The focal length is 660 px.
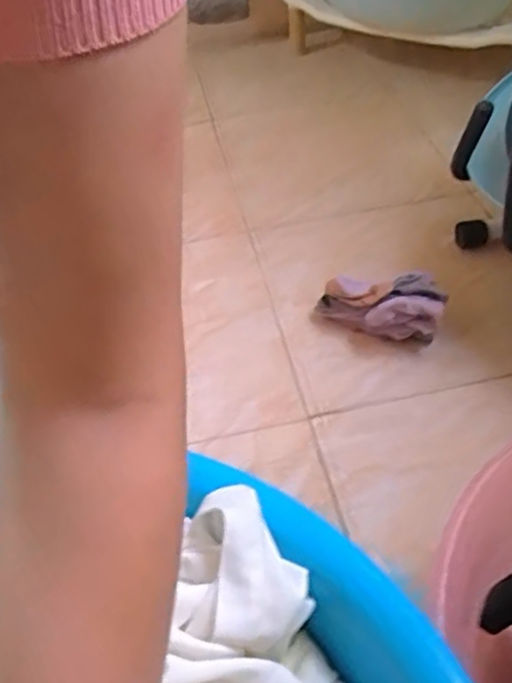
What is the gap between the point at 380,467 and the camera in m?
0.581

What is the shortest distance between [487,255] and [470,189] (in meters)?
0.129

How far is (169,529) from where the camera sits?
0.256m

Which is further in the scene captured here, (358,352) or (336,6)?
(336,6)

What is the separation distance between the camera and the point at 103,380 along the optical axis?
238 millimetres

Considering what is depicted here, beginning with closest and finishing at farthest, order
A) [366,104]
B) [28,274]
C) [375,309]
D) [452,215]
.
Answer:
[28,274] < [375,309] < [452,215] < [366,104]

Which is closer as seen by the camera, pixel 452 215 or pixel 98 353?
pixel 98 353

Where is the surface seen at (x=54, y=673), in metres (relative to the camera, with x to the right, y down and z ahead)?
(-0.068, 0.112, 0.237)

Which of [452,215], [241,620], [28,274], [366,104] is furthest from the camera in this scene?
[366,104]

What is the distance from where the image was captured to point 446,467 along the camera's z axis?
564mm

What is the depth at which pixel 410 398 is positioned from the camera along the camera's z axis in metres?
0.626

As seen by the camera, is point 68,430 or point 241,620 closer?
point 68,430

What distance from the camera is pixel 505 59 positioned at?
0.966 m

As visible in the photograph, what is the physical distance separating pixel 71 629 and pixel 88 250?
0.428 ft

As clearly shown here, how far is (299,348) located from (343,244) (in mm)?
226

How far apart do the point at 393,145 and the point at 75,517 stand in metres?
0.826

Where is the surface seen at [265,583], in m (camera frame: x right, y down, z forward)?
(0.005, 0.114, 0.325)

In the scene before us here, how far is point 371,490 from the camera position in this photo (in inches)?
22.47

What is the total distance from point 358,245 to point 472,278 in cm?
15.4

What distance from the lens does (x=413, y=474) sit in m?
0.570

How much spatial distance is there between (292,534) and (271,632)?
0.049 m

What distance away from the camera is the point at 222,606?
32.2 cm

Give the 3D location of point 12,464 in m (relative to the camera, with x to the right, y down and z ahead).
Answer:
(-0.092, 0.046, 0.260)
